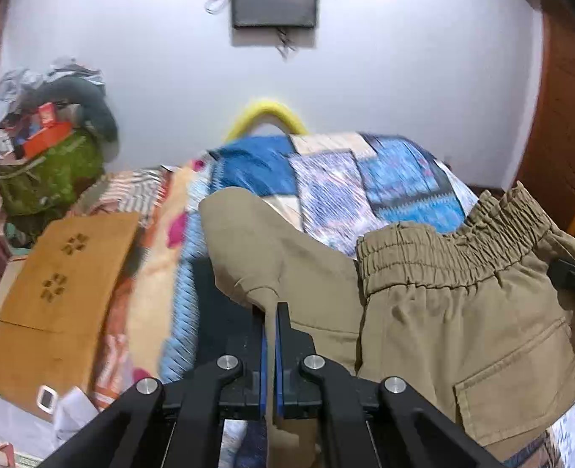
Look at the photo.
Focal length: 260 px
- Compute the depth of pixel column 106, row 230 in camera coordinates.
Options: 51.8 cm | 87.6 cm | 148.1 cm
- 51.8 cm
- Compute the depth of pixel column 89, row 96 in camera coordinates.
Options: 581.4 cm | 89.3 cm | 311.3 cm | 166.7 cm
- 89.3 cm
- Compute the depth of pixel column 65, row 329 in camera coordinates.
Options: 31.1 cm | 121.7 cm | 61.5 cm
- 31.1 cm
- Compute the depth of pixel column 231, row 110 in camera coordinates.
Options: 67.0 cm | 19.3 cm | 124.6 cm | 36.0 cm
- 124.6 cm
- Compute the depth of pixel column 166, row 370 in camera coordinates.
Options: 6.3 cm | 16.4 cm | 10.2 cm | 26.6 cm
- 26.6 cm
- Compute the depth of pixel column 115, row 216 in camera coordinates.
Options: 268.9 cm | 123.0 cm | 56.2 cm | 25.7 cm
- 56.2 cm
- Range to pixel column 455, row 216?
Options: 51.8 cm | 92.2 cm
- 51.8 cm
